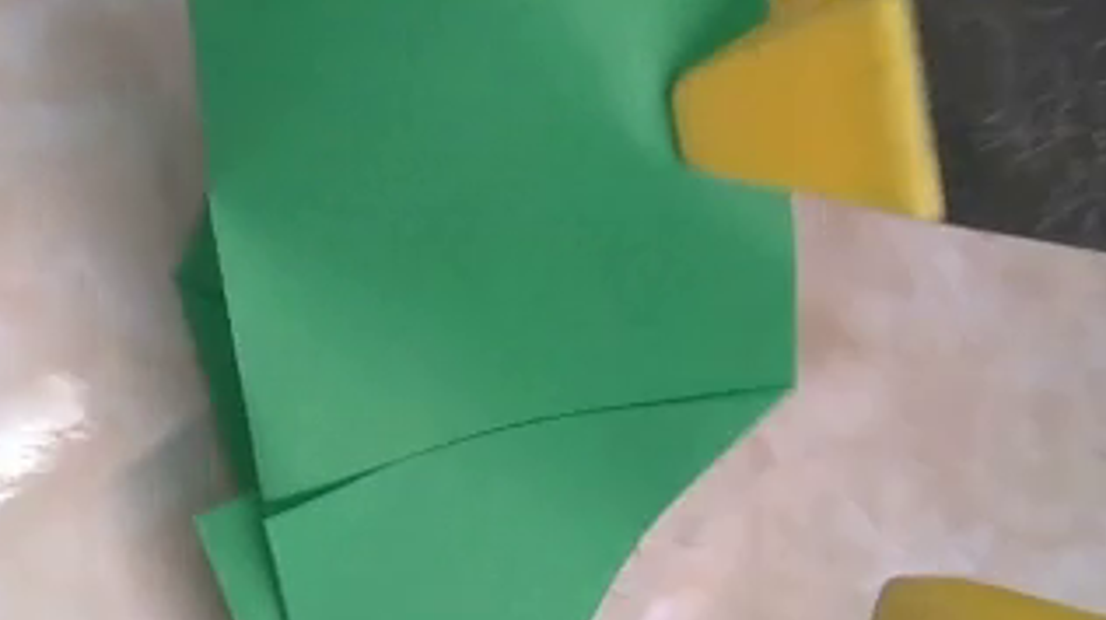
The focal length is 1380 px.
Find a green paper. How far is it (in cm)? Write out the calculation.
Position in the image: (467, 236)
Opposite edges: (211, 211), (678, 162)
Size in the image = √((678 − 211)² + (211 − 162)²) = 470 px
Actual size ≈ 7.1 cm
Depth = focal length × actual size / size in the image = 1380 × 7.1 / 470 = 20.8 cm
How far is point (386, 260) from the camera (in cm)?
21.2
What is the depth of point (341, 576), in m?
0.227
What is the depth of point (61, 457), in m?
0.249
